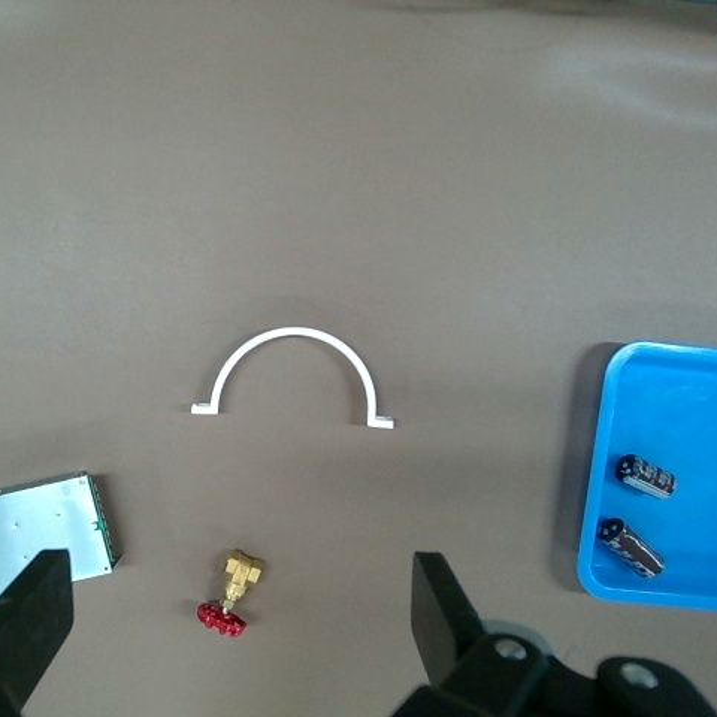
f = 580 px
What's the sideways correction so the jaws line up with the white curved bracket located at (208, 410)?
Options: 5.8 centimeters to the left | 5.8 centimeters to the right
5.8 centimeters to the left
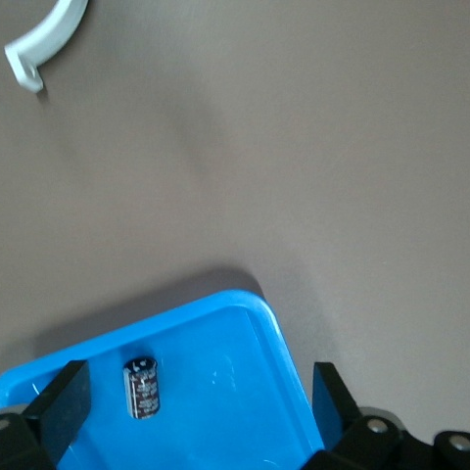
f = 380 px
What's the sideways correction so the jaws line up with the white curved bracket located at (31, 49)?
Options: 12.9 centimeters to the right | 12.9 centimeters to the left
12.9 centimeters to the left
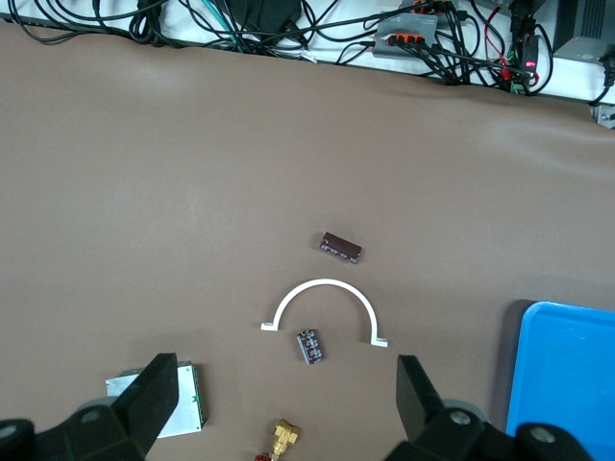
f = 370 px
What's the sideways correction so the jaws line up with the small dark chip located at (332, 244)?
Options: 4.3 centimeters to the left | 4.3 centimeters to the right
4.3 centimeters to the right
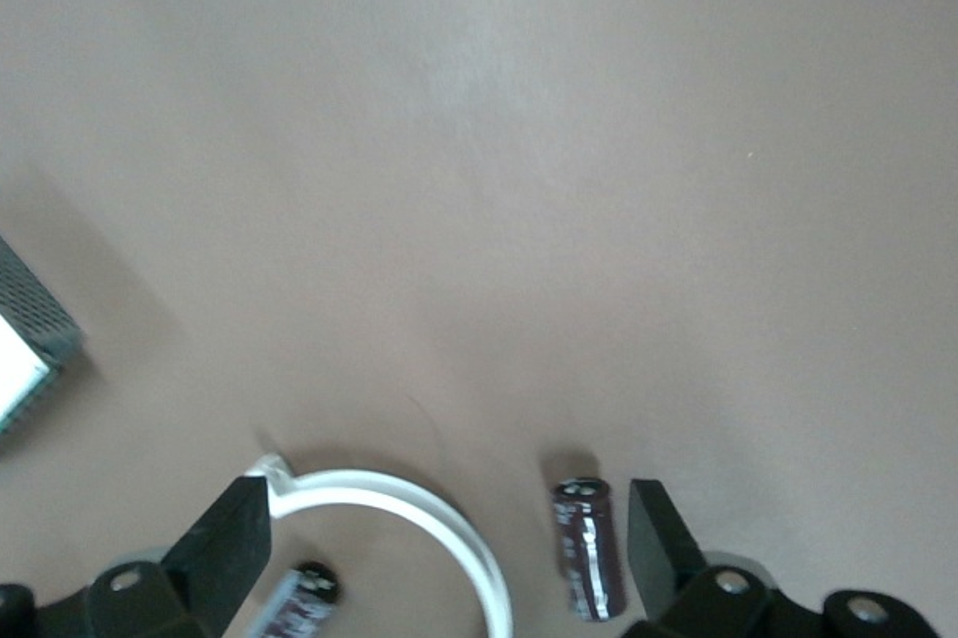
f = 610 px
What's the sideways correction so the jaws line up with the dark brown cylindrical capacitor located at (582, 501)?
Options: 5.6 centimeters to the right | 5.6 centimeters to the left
5.6 centimeters to the right
